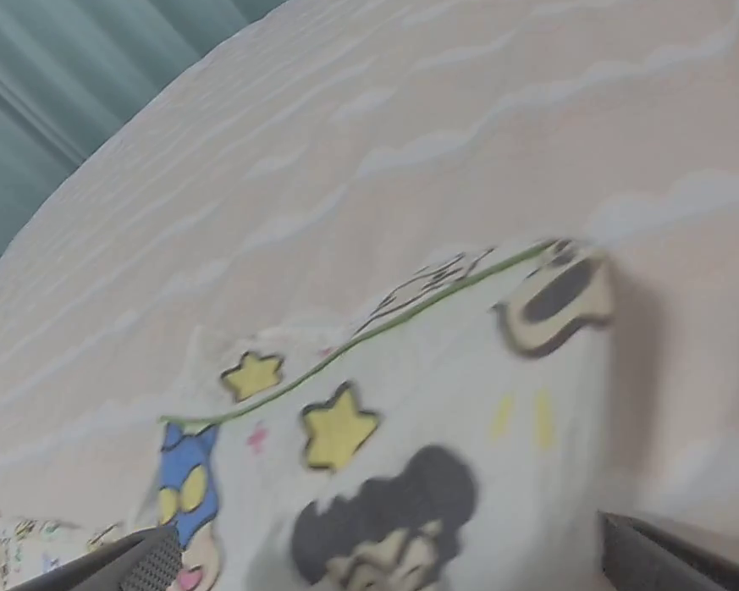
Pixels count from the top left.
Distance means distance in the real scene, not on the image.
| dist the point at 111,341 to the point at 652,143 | 30.8 centimeters |
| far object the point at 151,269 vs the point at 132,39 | the point at 132,39 |
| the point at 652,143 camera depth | 12.7 centimeters |
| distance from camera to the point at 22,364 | 37.8 centimeters |
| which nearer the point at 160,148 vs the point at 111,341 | the point at 111,341 |
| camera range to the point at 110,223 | 46.2 centimeters |
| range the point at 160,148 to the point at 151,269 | 33.4 centimeters |
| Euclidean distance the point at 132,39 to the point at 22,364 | 117.4 centimeters |
